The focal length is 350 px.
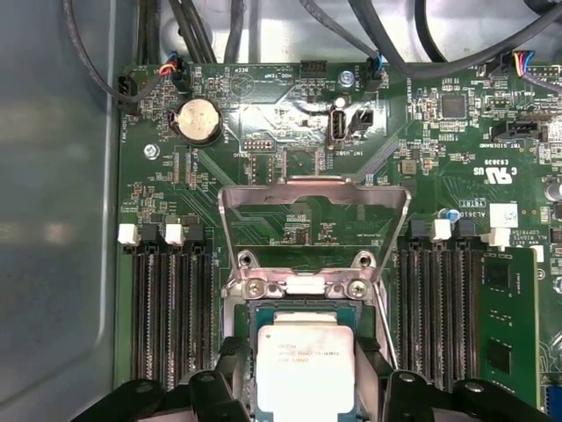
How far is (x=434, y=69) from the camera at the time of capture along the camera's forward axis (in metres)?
0.159

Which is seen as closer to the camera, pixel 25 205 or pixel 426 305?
pixel 25 205

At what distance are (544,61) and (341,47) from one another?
10.4 cm

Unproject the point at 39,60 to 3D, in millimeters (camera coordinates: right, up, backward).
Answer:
(-82, 53, -118)

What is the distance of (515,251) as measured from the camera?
136 mm

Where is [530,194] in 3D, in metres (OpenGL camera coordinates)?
(0.120, 0.010, -0.164)

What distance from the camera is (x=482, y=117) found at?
166 mm

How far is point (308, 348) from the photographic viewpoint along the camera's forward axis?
0.154 metres

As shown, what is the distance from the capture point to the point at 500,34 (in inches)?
7.16

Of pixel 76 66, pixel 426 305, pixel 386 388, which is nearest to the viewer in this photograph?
pixel 386 388

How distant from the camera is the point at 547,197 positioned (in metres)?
0.163

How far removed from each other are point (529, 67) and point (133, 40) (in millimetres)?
200

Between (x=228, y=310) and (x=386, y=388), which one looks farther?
(x=228, y=310)

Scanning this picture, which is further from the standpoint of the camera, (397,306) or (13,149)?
(397,306)

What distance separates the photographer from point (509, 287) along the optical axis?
138 millimetres

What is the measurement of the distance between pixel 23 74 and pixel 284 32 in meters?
0.124

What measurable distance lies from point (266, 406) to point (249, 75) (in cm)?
15.6

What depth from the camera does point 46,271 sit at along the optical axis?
0.399ft

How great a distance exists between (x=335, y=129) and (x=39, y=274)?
13.0cm

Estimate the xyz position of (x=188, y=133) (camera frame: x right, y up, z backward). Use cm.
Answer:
(-4.2, 3.8, -16.3)

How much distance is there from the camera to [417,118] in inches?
6.58

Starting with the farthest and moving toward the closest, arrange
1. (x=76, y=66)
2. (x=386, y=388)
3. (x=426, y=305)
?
(x=426, y=305) > (x=76, y=66) > (x=386, y=388)
